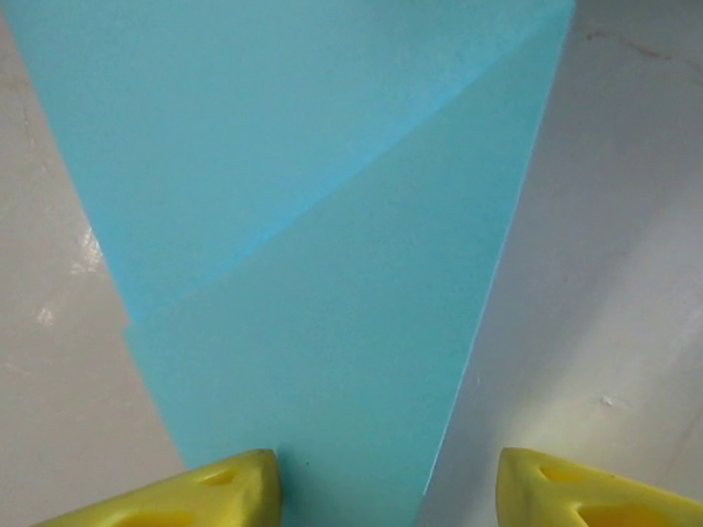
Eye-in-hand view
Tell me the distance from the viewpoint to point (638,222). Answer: 3.7 inches
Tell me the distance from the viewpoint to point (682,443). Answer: 3.7 inches
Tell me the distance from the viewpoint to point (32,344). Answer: 4.6 inches
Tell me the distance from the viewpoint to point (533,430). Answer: 3.9 inches
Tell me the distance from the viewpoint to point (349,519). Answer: 4.1 inches
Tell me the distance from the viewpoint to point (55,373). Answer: 4.5 inches
